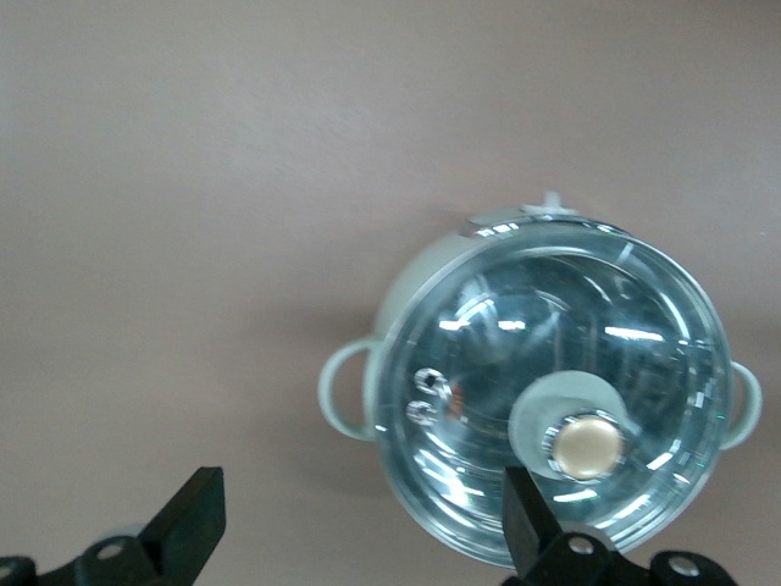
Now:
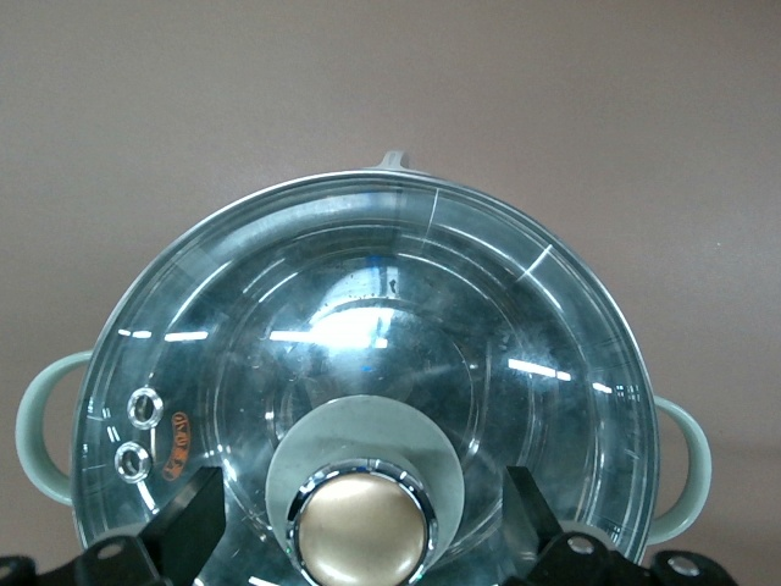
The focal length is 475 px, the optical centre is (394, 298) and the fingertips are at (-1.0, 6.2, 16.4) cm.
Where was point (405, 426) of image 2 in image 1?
[593, 386]
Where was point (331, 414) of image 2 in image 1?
[551, 382]
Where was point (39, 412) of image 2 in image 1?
[333, 387]
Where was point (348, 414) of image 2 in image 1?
[562, 382]
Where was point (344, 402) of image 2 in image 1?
[557, 374]
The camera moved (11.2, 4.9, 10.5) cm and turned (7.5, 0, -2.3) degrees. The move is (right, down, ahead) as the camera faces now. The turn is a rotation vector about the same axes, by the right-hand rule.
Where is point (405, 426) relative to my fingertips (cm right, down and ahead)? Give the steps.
In image 1: (593, 386)
Lens distortion: small
With the camera's turn undone = (593, 386) rotated by (-7.5, 0, 2.3) degrees = (595, 461)
Disparity in x = 595 - 405 = 190 px
Pixels from centre = 595 - 394 = 201 px
Depth = (focal length * move right - pixels from centre * move ahead) / disparity = (475 * 11.2 - 201 * 10.5) / 190 = (5320 - 2110.5) / 190 = 3209.5 / 190 = 16.9 cm
Right of the camera = (x - centre x) * depth / focal length = (405 - 394) * 16.9 / 475 = 0.4 cm
Down from the camera = (y - centre y) * depth / focal length = (426 - 298) * 16.9 / 475 = 4.6 cm
From the fingertips = (right, down, depth) - fingertips = (0.4, 4.6, 16.9) - (-1.0, 6.2, 16.4) = (1.4, -1.6, 0.5) cm
If I closed now, would that point be between the fingertips? maybe
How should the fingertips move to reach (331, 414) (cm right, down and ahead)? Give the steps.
In image 1: (551, 382)
Lens distortion: small
With the camera's turn undone = (551, 382) rotated by (-7.5, 0, 2.3) degrees = (551, 455)
Disparity in x = 551 - 331 = 220 px
Pixels from centre = 551 - 394 = 157 px
Depth = (focal length * move right - pixels from centre * move ahead) / disparity = (475 * 11.2 - 157 * 10.5) / 220 = (5320 - 1648.5) / 220 = 3671.5 / 220 = 16.7 cm
Right of the camera = (x - centre x) * depth / focal length = (331 - 394) * 16.7 / 475 = -2.2 cm
Down from the camera = (y - centre y) * depth / focal length = (414 - 298) * 16.7 / 475 = 4.1 cm
From the fingertips = (right, down, depth) - fingertips = (-2.2, 4.1, 16.7) - (-1.0, 6.2, 16.4) = (-1.2, -2.1, 0.3) cm
If I closed now, would that point be between the fingertips? no
